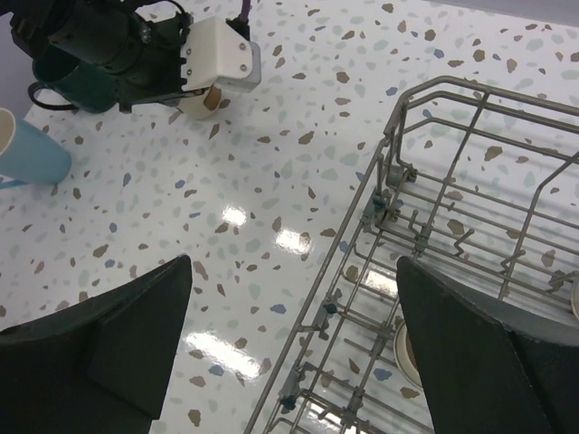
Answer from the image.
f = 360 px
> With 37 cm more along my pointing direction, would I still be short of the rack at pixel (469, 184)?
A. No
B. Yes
A
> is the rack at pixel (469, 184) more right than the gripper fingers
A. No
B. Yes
B
